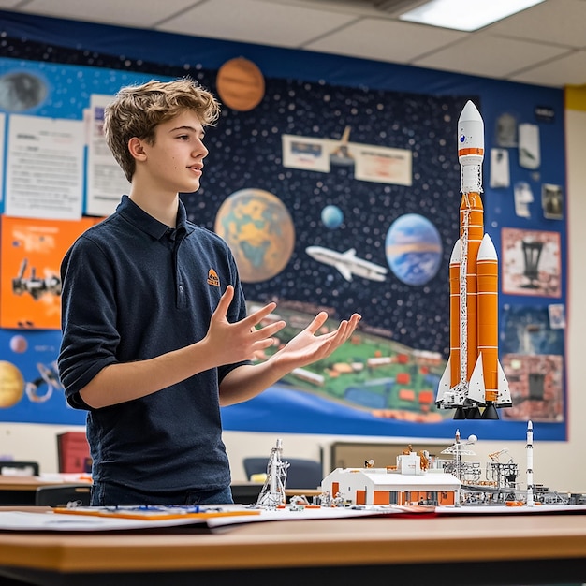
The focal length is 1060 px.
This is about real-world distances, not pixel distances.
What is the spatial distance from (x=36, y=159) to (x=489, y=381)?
12.1 ft

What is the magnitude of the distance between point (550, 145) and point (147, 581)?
253 inches

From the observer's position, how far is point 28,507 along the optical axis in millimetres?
1951

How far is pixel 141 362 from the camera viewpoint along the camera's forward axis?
6.42 feet

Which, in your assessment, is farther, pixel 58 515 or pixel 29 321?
pixel 29 321

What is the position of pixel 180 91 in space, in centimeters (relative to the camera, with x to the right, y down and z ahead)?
(-24, -43, 226)

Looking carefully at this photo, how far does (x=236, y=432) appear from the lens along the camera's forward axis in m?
6.11

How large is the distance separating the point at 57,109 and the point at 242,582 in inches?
194

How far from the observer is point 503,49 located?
6473mm

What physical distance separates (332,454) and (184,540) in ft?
16.6

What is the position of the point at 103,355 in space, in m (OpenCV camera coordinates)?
(-0.36, 0.12, 2.03)

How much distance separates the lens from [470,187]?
293 centimetres

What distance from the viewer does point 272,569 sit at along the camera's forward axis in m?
1.25

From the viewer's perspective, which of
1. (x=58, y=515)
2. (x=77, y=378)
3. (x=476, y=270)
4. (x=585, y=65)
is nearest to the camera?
(x=58, y=515)

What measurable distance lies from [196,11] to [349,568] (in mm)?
4986

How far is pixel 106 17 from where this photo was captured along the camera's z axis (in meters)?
5.93

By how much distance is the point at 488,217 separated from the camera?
22.6ft

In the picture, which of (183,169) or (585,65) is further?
(585,65)

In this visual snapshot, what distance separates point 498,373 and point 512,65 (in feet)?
14.4

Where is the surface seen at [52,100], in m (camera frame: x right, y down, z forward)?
(-1.33, -1.06, 5.83)

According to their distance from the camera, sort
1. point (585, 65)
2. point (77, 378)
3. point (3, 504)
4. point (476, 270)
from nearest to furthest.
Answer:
point (77, 378) → point (476, 270) → point (3, 504) → point (585, 65)

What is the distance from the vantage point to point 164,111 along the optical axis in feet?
7.43

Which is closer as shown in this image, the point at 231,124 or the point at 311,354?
the point at 311,354
